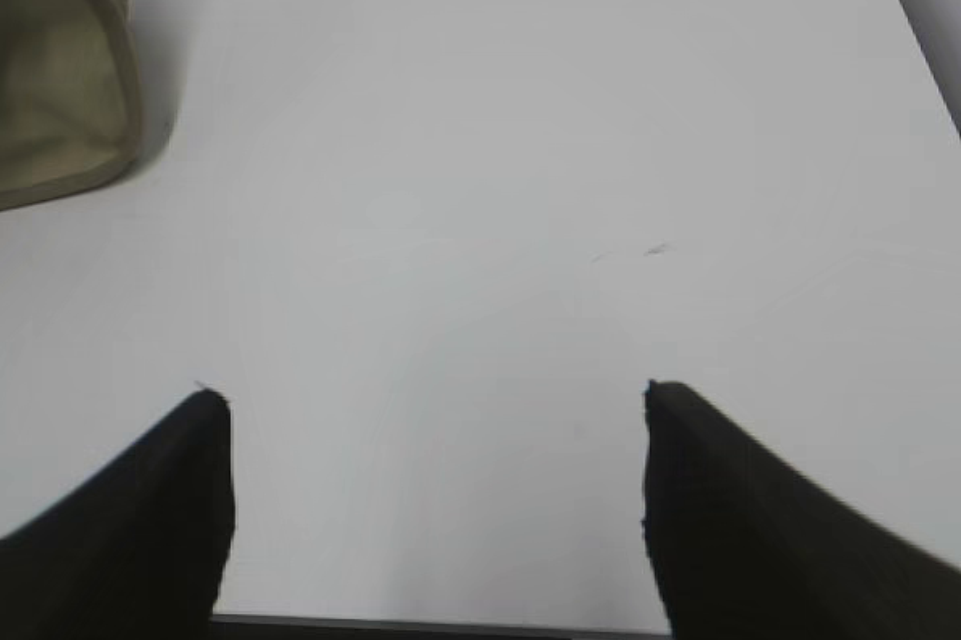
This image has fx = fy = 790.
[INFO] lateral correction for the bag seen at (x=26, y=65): Left
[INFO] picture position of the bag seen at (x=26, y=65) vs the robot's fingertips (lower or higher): Higher
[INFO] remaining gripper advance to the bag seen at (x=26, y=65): 341 mm
